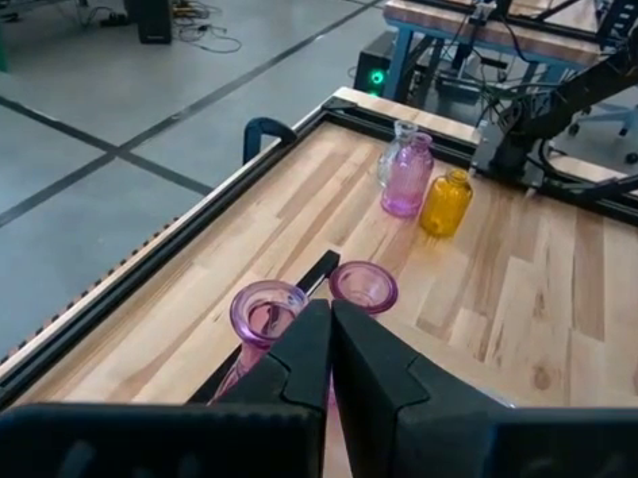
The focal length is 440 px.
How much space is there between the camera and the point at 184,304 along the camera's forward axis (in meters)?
0.527

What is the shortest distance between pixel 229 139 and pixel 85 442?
2.557 meters

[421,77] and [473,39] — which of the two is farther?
[421,77]

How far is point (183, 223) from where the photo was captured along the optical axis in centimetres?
61.9

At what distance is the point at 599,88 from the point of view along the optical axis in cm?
61.6

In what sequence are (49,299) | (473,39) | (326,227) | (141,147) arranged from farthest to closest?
(141,147)
(473,39)
(49,299)
(326,227)

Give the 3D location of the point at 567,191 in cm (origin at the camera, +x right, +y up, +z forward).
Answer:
(43.8, 8.5, 79.7)

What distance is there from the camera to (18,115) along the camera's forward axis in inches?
93.55

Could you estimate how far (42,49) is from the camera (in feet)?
9.982

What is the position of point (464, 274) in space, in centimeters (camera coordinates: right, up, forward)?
(20.5, -5.1, 63.1)

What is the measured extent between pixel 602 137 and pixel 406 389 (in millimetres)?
3604

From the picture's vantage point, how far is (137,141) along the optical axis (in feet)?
7.672

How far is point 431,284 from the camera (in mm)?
609

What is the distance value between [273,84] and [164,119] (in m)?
0.890

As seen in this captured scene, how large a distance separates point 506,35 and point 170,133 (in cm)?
173.2

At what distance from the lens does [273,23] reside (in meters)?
4.067

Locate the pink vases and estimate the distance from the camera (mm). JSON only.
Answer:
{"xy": [269, 317], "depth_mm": 178}

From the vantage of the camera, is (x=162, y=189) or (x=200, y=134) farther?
(x=200, y=134)
